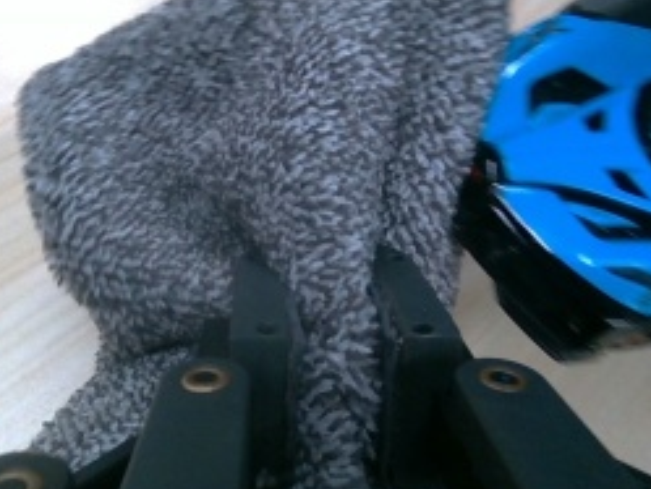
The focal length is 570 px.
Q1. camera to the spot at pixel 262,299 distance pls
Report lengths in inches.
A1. 3 in

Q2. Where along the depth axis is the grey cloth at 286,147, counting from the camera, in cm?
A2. 9 cm

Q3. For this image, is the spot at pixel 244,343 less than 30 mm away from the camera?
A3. no

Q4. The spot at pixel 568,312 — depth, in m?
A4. 0.10 m

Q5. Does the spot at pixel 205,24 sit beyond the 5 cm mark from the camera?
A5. yes

